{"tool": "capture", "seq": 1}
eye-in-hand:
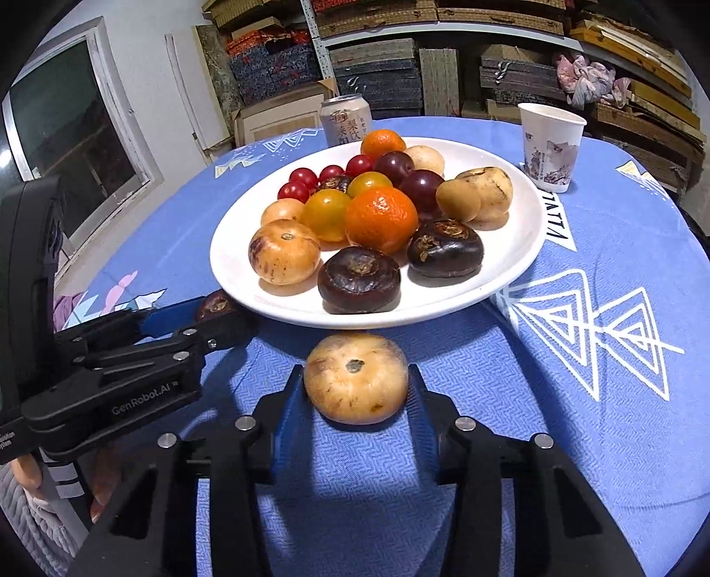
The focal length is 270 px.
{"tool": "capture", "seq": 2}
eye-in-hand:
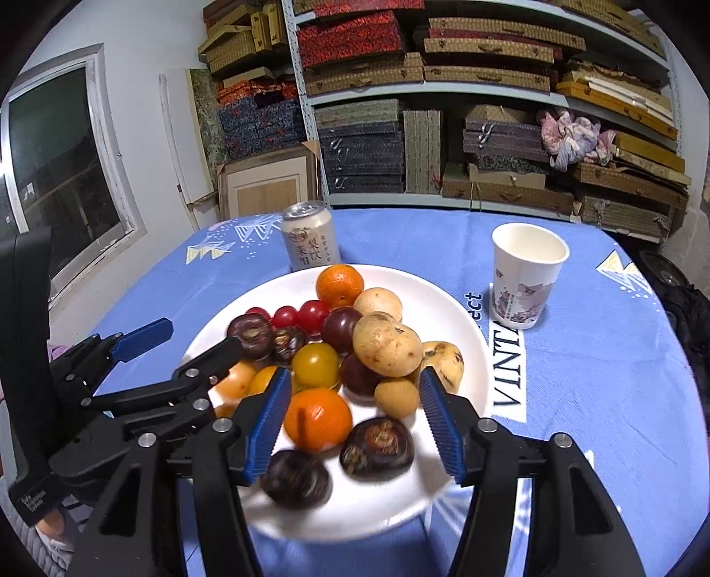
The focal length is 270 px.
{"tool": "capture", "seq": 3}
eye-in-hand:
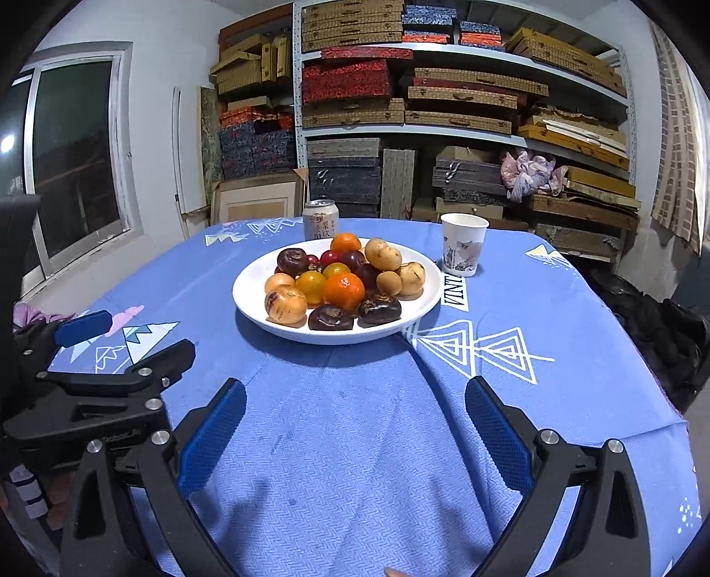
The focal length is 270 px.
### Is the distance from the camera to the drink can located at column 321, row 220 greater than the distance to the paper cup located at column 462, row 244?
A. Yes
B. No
A

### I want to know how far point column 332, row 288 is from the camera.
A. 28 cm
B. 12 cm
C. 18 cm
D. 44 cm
A

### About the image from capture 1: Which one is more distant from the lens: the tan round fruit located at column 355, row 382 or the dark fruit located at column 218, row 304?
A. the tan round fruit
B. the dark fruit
B

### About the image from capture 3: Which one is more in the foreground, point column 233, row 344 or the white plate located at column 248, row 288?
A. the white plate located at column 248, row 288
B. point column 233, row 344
B

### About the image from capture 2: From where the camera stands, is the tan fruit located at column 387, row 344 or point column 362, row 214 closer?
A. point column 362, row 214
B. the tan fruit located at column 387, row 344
B

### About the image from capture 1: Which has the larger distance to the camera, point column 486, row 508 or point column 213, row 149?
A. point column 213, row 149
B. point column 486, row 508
A

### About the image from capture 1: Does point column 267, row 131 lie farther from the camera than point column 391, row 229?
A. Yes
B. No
A

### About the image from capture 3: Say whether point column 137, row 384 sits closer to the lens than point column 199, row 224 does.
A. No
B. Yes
B

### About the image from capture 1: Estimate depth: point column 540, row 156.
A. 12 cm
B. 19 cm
B

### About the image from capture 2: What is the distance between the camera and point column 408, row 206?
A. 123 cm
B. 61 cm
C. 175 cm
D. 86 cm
A

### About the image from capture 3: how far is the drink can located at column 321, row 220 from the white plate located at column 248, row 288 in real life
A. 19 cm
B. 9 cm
A

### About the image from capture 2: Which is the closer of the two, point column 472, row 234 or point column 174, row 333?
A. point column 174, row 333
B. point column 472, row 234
A

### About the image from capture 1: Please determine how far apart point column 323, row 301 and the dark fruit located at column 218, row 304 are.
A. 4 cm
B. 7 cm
B

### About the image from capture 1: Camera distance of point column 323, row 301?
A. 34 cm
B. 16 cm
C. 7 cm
B

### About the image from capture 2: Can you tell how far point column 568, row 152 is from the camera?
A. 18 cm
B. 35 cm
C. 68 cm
C

